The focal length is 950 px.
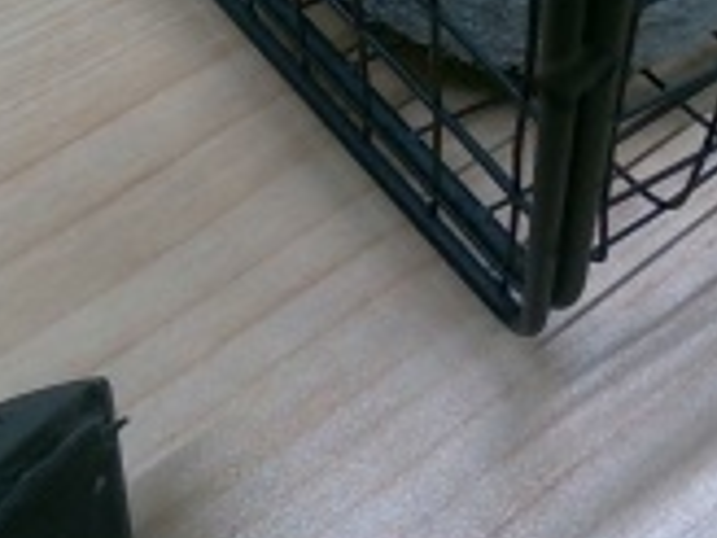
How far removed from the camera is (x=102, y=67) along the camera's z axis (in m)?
0.141

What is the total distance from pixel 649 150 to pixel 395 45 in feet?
0.123

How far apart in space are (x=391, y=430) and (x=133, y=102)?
0.061 meters

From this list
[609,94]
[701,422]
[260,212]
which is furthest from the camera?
[260,212]

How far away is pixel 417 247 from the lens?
119 mm

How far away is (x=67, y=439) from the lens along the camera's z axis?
7.7cm

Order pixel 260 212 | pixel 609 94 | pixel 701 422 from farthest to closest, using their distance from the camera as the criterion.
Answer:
pixel 260 212 > pixel 701 422 > pixel 609 94

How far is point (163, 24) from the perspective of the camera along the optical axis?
145mm

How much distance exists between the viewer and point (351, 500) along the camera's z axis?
0.336ft

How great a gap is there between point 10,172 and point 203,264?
31 millimetres

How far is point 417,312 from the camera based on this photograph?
0.114 meters

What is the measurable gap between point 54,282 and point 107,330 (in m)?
0.010

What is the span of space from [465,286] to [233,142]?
0.038 metres

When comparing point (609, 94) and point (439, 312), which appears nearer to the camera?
point (609, 94)

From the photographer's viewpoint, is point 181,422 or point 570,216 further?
point 181,422

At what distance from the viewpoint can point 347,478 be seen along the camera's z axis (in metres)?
0.104

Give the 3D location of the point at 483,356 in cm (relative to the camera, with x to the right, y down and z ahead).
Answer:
(1.5, 1.0, 11.0)

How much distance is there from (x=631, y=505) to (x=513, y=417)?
1.6 centimetres

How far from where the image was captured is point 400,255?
0.389 ft

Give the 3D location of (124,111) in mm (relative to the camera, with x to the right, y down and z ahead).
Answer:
(-31, -21, 136)

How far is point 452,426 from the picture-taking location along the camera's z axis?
4.15 inches

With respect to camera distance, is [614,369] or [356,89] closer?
[614,369]

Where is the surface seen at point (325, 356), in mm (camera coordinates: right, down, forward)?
(-3, 10, 112)
